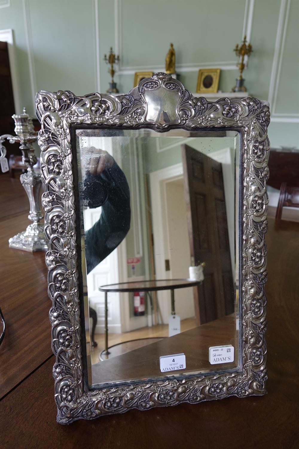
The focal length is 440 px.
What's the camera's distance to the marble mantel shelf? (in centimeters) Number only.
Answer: 424.7
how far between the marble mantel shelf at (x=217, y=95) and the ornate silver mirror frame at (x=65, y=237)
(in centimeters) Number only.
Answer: 393.1
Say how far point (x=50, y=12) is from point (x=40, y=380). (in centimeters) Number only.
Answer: 535.4
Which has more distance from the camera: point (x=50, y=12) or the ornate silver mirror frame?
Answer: point (x=50, y=12)
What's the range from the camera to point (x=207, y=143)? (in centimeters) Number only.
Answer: 64.3
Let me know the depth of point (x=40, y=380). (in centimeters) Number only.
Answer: 68.9
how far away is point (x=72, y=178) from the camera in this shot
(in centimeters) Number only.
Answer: 59.4
